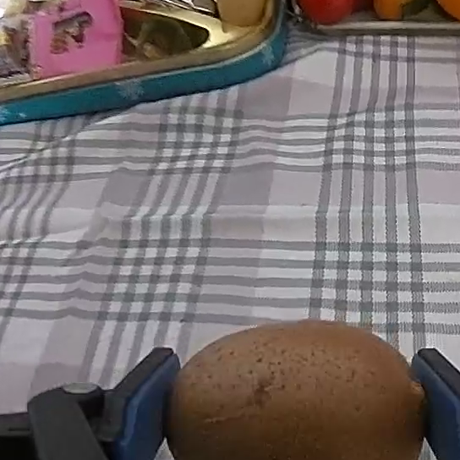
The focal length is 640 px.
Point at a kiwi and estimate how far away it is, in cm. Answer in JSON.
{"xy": [291, 424], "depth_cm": 10.5}
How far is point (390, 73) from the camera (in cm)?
36.3
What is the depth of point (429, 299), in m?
0.256
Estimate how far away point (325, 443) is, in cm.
10.5
